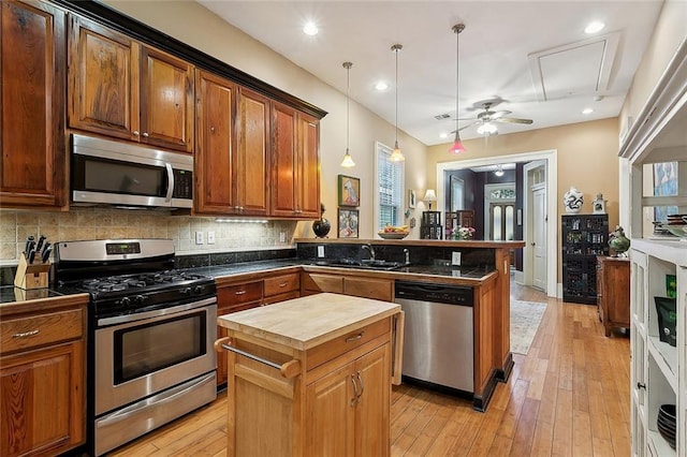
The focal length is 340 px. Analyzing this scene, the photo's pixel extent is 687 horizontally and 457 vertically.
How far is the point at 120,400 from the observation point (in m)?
1.97

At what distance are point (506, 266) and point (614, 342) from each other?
2.03 metres

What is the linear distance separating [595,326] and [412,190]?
383 centimetres

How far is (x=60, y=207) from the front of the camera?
2.03m

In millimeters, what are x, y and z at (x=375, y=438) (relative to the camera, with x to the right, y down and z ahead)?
(145, 961, 1562)

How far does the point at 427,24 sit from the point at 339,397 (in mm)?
3441

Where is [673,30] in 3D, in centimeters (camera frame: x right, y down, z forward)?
(269, -161, 278)

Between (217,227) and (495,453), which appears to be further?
(217,227)

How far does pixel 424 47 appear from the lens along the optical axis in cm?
377

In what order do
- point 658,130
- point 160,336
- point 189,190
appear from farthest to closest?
point 189,190 → point 160,336 → point 658,130

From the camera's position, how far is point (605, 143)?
593cm

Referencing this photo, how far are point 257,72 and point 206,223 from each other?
173cm

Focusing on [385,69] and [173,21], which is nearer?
[173,21]

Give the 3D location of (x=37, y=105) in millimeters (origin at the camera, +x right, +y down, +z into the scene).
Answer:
(-1726, -692, 1921)

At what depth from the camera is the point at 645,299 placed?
1.28m

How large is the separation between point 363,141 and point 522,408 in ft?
13.5

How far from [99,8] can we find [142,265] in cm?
173

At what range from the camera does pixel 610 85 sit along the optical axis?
463cm

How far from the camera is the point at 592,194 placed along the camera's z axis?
5984mm

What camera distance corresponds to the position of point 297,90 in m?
4.20

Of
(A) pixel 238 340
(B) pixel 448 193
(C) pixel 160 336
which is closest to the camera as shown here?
(A) pixel 238 340

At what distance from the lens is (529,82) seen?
4.58 meters

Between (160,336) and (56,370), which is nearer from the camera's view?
(56,370)
